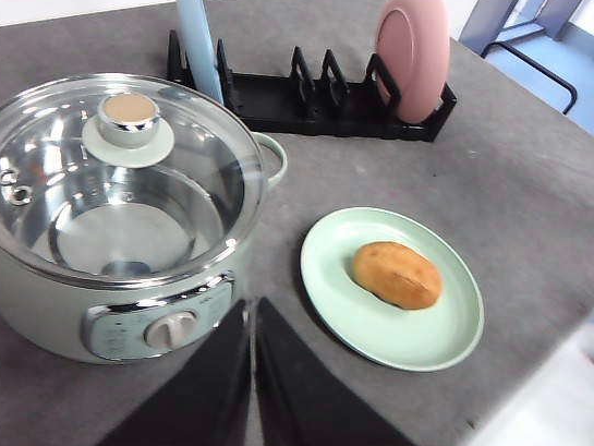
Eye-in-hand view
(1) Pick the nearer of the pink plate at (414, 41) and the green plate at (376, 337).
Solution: The green plate, I think.
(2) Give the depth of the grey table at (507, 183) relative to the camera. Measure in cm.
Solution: Looks like 73.7 centimetres.
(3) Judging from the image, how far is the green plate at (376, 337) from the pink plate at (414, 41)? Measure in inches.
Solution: About 15.0 inches.
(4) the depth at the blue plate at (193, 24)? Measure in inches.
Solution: Depth: 21.8 inches.
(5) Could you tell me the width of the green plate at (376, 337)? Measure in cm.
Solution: About 20.5 centimetres across.
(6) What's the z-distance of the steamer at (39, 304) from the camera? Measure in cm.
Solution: 36.0 centimetres from the camera.
